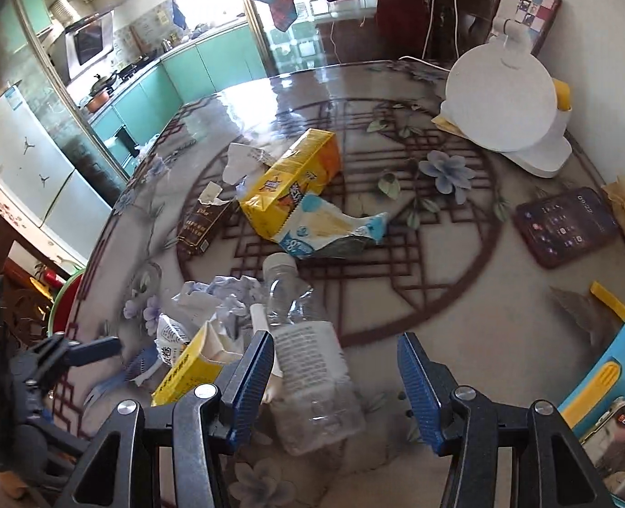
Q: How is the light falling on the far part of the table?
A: Bright light reflects off the glossy surface, leaving a whitish glare near the far edge.
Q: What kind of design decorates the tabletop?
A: It has a reddish-brown circular lattice design with flowers and leaves.
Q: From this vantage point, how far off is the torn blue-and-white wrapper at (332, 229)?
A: Roughly 28.3 cm.
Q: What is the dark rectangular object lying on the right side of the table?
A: A smartphone
